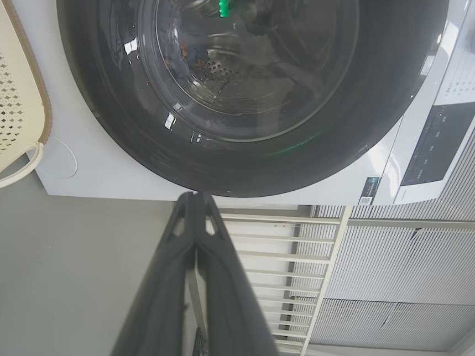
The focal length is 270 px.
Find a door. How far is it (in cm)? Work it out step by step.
Pixel: (108, 95)
Edge pixels: (74, 77), (422, 77)
Span in the image = 422 - 74 = 348 px
Physical span ≈ 44.5 cm
Depth = focal length · physical span / span in the image = 270 · 44.5 / 348 = 34.5 cm
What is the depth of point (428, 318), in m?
1.404
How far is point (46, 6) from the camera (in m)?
0.358
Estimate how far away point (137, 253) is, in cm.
109.4
